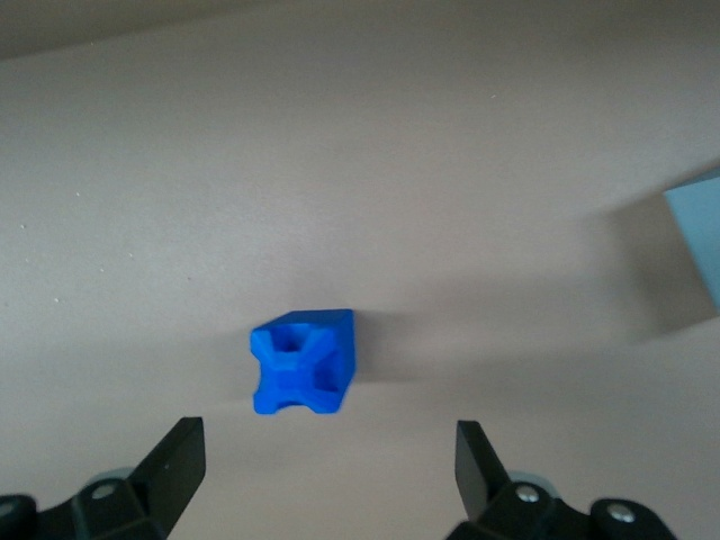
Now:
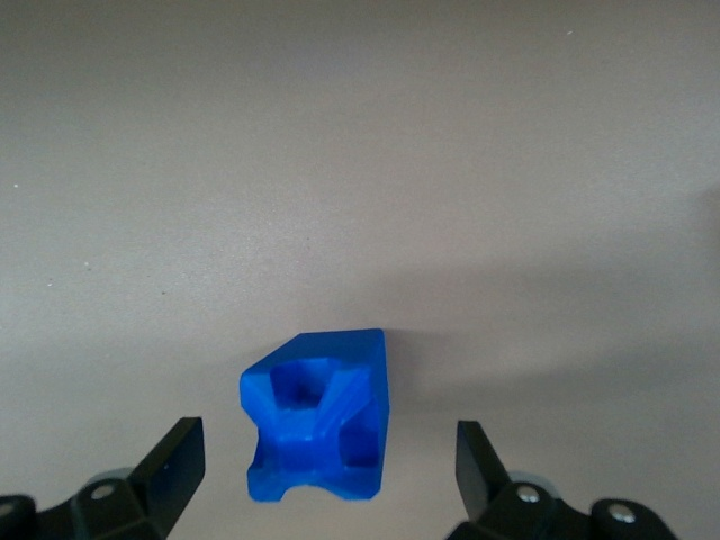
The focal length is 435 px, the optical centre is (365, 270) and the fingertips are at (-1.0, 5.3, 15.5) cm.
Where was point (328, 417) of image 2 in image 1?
[306, 358]
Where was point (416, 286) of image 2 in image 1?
[378, 279]
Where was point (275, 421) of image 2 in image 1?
[272, 359]
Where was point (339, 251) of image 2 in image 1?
[321, 251]
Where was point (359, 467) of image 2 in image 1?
[325, 391]
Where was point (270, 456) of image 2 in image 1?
[268, 382]
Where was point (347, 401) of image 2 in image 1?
[318, 348]
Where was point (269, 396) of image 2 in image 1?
[269, 344]
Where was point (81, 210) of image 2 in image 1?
[127, 214]
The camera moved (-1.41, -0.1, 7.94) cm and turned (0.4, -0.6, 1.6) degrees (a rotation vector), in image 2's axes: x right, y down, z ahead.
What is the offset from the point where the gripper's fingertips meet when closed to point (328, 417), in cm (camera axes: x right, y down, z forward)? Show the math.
In image 1: (306, 358)
Lens distortion: small
Without the rotation = (306, 358) rotated by (-0.4, 0.6, -1.6) degrees = (313, 363)
Shift in y = 363 - 417 = -54 px
Pixels from centre = 363 - 270 = 93 px
Depth = (focal length * move down - pixels from centre * move ahead) / shift = (435 * (-0.1) - 93 * 7.94) / (-54) = (-43.5 - 738.42) / (-54) = -781.92 / (-54) = 14.5 cm
Right of the camera = (x - centre x) * depth / focal length = (328 - 365) * 14.5 / 435 = -1.2 cm
Down from the camera = (y - centre y) * depth / focal length = (417 - 270) * 14.5 / 435 = 4.9 cm
Offset = (right, down, depth) - fingertips = (-1.2, 4.9, 14.5) - (-1.0, 5.3, 15.5) = (-0.2, -0.4, -1.0) cm
Would the fingertips close on that exact spot? yes
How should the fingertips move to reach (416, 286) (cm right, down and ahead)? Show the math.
In image 1: (378, 279)
Lens distortion: small
Without the rotation = (378, 279) rotated by (-0.4, 0.6, -1.6) degrees = (383, 282)
Shift in x = 383 - 416 = -33 px
Pixels from centre = 383 - 365 = 18 px
Depth = (focal length * move right - pixels from centre * move ahead) / shift = (435 * (-1.41) - 18 * 7.94) / (-33) = (-613.35 - 142.92) / (-33) = -756.27 / (-33) = 22.9 cm
Right of the camera = (x - centre x) * depth / focal length = (416 - 365) * 22.9 / 435 = 2.7 cm
Down from the camera = (y - centre y) * depth / focal length = (286 - 270) * 22.9 / 435 = 0.8 cm
Offset = (right, down, depth) - fingertips = (2.7, 0.8, 22.9) - (-1.0, 5.3, 15.5) = (3.7, -4.5, 7.4) cm
Would the fingertips close on that exact spot? no
